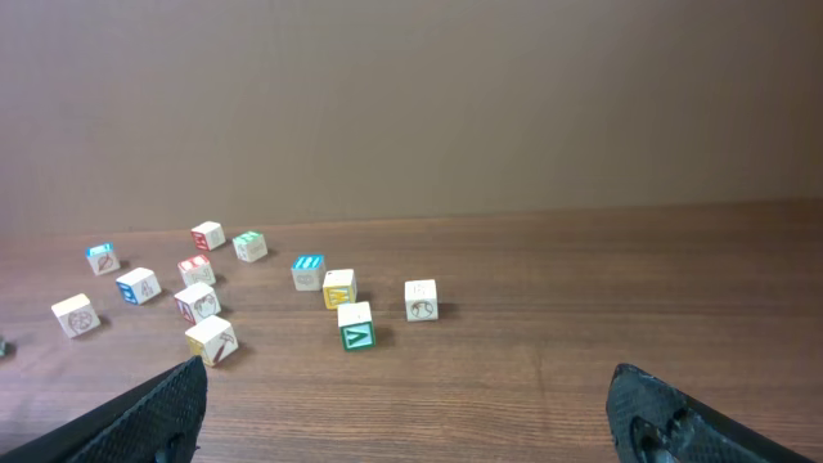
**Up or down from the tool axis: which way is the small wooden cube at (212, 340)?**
Down.

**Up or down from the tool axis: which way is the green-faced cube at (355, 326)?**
Down.

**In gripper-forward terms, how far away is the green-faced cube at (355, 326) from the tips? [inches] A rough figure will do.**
9 in.

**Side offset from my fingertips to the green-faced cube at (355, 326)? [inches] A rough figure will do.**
2 in to the left.

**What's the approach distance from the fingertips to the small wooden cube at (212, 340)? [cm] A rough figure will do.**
22 cm.

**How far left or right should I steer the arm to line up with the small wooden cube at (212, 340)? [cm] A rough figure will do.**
17 cm to the left.

